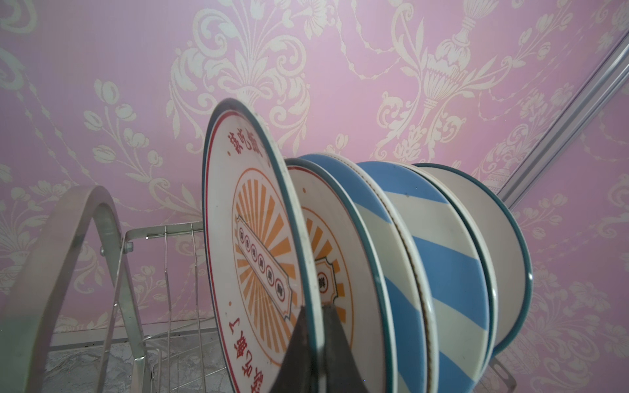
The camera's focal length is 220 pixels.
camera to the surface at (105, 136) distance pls 26.8 centimetres
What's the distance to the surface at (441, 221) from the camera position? 15.4 centimetres
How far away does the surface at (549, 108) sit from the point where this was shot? 42.6 centimetres
